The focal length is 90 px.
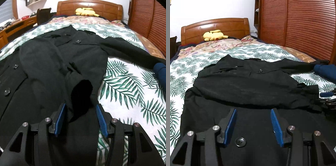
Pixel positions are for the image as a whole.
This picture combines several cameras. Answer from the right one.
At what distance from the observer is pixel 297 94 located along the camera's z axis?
273mm

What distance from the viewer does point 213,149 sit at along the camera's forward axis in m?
0.046

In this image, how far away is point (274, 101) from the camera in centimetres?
24.2

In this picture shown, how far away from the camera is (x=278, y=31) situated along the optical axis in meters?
1.100

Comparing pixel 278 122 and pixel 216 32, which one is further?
pixel 216 32

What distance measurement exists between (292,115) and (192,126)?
264 mm

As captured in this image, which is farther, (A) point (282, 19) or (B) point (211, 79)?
(A) point (282, 19)

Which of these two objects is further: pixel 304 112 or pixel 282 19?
pixel 282 19

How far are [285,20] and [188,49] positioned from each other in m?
1.505

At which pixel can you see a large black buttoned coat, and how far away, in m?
[249, 89], 0.302 m

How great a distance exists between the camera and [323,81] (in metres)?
0.384

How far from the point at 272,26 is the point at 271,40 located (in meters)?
0.240

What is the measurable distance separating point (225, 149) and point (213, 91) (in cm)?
19.4

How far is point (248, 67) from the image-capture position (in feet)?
1.615

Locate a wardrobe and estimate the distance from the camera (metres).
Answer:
(299,22), 0.739 metres

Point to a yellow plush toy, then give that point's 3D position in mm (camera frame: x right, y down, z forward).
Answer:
(213, 35), at (-697, -851, 1330)

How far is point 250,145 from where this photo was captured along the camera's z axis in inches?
5.83

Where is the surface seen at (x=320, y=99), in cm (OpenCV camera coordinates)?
(21.7, 5.0, 22.7)

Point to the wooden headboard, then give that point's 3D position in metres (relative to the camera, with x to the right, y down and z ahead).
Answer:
[220, 26], at (-0.653, -1.132, 1.457)

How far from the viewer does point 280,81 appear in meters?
0.374

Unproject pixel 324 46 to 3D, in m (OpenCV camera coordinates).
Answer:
(0.655, -0.344, 0.586)
